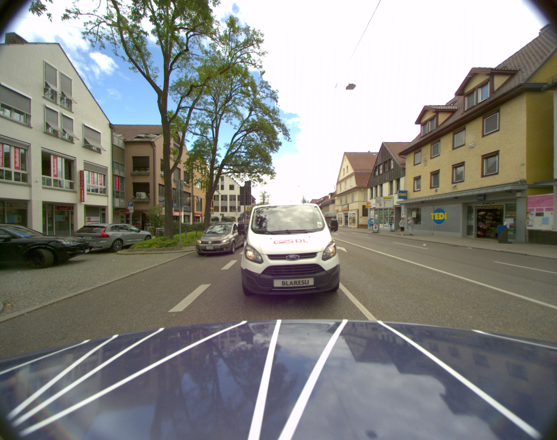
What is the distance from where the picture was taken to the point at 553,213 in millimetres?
9830

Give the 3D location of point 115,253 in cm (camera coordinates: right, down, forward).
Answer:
(-935, 176, 1117)

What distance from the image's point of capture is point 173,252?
10412 millimetres

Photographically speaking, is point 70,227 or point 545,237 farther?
point 70,227

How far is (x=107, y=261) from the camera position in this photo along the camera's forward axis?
9129mm

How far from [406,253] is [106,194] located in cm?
2667

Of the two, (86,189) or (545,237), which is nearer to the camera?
(545,237)

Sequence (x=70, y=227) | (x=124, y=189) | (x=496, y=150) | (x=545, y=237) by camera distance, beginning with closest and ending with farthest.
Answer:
(x=545, y=237) → (x=496, y=150) → (x=70, y=227) → (x=124, y=189)

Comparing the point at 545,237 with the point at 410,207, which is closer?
the point at 545,237

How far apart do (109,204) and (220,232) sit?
1678 centimetres

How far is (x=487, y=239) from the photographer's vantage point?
1405 centimetres

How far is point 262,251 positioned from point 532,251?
44.4 ft

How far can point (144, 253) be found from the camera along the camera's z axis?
1021cm

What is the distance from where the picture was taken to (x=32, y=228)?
14126 millimetres

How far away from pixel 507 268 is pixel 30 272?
17.0 metres

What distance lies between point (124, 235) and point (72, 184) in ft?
37.4

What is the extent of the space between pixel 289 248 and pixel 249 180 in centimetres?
2137

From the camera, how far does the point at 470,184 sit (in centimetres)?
1412

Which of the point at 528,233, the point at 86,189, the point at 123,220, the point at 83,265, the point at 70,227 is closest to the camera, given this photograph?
the point at 83,265

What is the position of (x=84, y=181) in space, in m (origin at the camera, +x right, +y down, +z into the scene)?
(-17.39, -3.62, 17.43)

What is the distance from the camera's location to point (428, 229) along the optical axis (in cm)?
1817

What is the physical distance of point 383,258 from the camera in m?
7.91

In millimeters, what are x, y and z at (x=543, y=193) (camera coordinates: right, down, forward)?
(14733, -1589, 10911)
